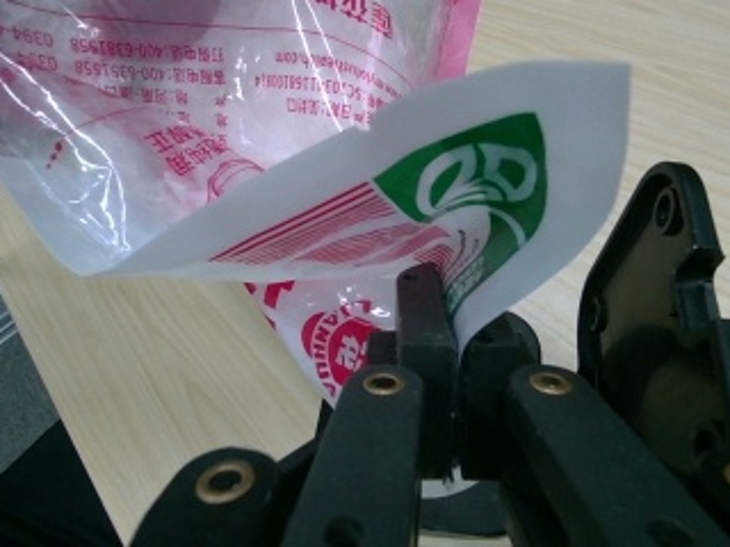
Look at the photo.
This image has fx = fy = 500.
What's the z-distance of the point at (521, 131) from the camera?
7.2cm or so.
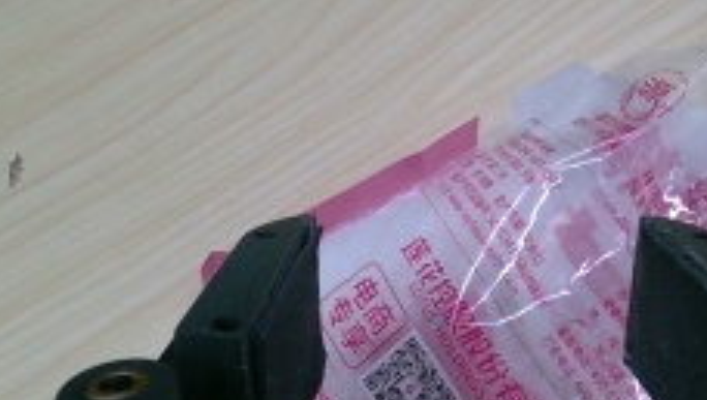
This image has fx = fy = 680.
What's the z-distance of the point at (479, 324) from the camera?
17.8cm or so.
